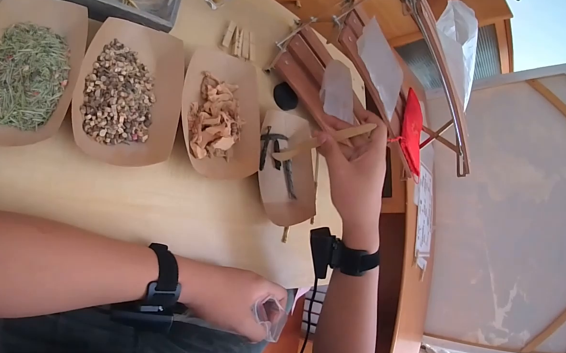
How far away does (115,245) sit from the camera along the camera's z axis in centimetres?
22.5

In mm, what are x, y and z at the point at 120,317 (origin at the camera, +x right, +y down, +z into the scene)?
(-162, 148, 245)

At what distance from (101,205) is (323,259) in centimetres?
29.0

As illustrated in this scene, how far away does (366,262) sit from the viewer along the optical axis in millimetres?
365

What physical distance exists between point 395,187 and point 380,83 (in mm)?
497

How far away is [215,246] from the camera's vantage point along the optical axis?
0.390 meters

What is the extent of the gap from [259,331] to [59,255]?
0.751 ft

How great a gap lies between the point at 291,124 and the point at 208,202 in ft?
0.648

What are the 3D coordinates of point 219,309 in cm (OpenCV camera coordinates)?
(-6.1, 13.8, 27.8)

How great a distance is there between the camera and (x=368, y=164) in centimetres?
37.5

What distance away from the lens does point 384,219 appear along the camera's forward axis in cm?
84.5

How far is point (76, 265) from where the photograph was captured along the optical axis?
0.621 feet

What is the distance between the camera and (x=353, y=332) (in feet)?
1.188

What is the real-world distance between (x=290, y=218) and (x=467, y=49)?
36.2 cm

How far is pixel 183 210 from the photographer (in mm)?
344

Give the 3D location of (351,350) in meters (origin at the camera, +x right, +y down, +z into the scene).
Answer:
(0.109, 0.239, 0.357)

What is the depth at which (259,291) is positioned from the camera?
0.323 meters
